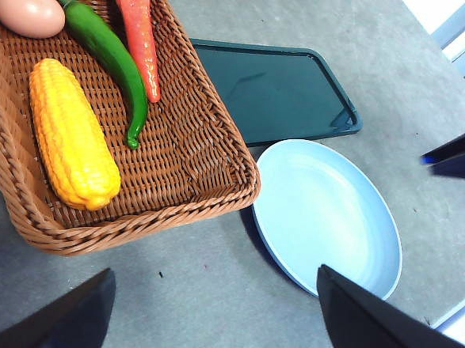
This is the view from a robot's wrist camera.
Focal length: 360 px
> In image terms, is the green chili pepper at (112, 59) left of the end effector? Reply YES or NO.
YES
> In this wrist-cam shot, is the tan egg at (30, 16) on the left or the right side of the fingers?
left
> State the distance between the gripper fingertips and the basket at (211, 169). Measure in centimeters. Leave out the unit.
22.4
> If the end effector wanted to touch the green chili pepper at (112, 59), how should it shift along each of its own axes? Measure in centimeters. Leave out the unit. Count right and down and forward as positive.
-10.3, -6.7, 26.8
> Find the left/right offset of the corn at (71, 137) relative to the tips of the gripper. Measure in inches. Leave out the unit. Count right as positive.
-4.2
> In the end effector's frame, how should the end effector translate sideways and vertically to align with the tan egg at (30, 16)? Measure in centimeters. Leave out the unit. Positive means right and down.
-16.8, -10.4
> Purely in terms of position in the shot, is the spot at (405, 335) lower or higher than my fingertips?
lower
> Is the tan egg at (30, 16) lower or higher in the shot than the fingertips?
higher
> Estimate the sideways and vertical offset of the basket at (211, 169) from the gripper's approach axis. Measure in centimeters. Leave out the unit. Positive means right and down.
-0.6, 3.0
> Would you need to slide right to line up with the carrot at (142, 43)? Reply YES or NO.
NO
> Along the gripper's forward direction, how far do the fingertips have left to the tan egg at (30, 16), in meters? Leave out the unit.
0.252
